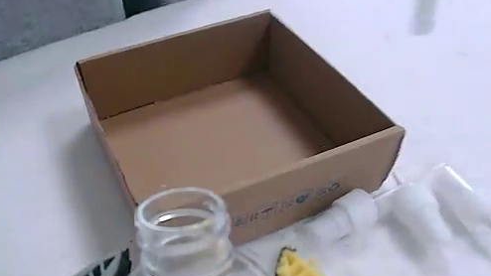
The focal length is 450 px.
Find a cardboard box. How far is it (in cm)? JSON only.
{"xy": [300, 190], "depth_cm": 24.9}
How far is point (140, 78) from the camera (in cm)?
35.0
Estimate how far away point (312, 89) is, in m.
0.32
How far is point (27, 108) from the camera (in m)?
0.40
